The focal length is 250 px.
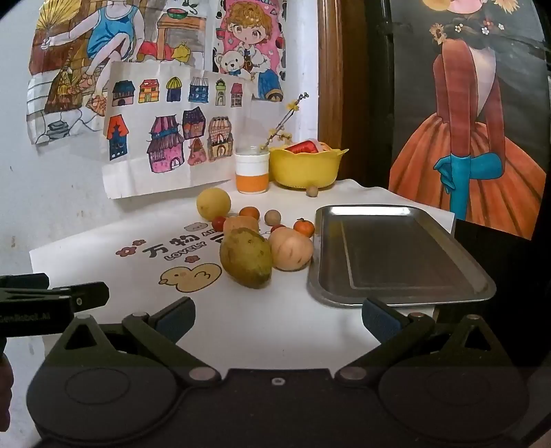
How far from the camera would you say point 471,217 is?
0.695 metres

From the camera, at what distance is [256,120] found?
0.616 m

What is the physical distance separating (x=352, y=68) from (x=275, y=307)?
0.761 meters

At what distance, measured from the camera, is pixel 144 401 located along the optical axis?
4.1cm

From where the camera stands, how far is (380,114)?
30.58 inches

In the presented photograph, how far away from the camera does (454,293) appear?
221mm

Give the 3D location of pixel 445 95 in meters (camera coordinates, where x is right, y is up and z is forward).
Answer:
(0.548, 0.464, 0.614)

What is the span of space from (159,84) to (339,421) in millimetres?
527

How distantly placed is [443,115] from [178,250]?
0.857 m

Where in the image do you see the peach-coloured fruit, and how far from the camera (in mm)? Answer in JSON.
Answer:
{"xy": [291, 252], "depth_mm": 263}

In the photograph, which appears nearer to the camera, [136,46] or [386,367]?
[386,367]

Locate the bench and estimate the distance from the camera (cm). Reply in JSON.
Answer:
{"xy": [241, 317], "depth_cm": 21.3}

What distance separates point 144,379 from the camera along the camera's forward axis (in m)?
0.048

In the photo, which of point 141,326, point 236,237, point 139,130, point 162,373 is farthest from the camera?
point 139,130

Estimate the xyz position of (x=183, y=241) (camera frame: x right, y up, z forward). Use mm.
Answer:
(-135, -5, 351)

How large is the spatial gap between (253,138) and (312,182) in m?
0.192

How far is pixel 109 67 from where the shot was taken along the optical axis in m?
0.299

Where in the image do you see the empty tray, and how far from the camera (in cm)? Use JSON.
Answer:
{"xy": [399, 253], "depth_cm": 31.3}

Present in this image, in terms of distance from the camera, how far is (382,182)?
869mm
